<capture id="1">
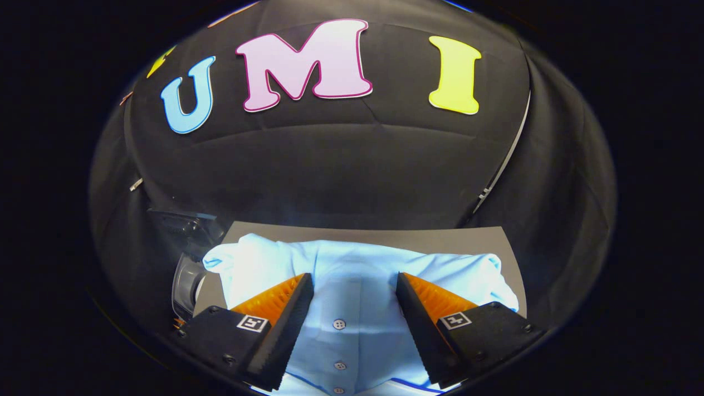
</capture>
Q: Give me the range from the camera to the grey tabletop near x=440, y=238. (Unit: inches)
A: 9.1 inches
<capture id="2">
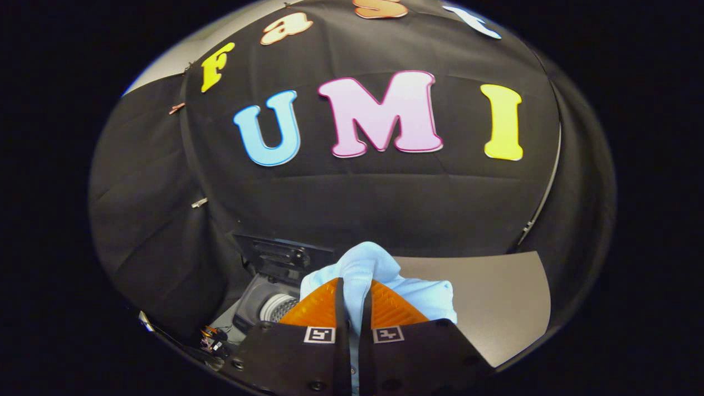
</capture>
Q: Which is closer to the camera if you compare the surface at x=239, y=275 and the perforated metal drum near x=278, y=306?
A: The perforated metal drum near x=278, y=306
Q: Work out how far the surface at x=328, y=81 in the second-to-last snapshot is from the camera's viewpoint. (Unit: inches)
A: 13.7 inches
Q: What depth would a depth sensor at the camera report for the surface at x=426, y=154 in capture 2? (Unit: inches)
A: 20.1 inches
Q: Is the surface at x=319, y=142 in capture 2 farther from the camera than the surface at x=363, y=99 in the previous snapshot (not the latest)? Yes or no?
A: Yes
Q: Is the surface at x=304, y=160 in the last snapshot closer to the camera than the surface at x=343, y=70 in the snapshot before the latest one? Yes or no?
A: No
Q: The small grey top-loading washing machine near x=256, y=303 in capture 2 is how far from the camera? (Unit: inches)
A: 18.7 inches
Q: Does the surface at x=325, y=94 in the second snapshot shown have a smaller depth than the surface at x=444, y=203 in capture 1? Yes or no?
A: Yes
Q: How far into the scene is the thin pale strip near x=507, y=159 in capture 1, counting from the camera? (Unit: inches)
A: 18.1 inches
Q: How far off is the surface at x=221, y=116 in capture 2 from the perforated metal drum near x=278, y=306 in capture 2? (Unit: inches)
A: 36.9 inches
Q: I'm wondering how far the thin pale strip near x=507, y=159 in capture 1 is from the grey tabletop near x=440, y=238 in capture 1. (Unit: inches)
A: 21.0 inches
